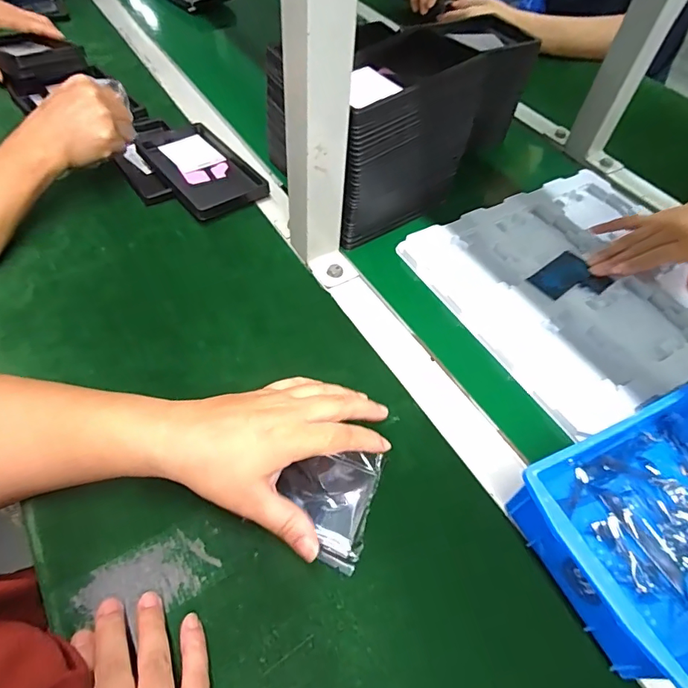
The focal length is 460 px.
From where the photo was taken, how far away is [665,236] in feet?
1.570

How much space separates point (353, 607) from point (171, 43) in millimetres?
1109

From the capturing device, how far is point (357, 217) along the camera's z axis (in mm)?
479

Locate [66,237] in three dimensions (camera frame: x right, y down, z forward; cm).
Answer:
(-29.8, -11.4, 49.1)

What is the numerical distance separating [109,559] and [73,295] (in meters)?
0.250

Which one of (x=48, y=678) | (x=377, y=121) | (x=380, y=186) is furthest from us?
(x=380, y=186)

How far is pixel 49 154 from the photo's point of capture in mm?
436

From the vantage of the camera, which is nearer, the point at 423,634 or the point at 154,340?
the point at 423,634

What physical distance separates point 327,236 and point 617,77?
44.6 centimetres

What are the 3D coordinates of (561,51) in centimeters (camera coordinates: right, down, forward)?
(40.8, -54.9, 85.7)

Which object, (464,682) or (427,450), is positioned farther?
(427,450)

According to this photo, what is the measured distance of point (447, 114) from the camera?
445mm

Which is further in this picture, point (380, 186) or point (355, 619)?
point (380, 186)

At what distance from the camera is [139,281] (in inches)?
17.72

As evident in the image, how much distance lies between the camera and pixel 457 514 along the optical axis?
0.351 metres

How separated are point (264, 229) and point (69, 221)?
218mm

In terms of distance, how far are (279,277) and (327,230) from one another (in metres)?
0.070

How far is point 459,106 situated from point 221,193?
0.883 ft

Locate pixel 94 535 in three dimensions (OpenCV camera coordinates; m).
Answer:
(-0.170, 0.131, 0.312)

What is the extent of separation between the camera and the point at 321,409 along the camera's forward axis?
1.022ft

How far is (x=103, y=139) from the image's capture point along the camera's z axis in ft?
1.467

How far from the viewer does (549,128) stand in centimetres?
69.6

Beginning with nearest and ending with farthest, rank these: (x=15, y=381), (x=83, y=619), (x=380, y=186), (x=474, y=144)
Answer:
(x=83, y=619), (x=15, y=381), (x=380, y=186), (x=474, y=144)
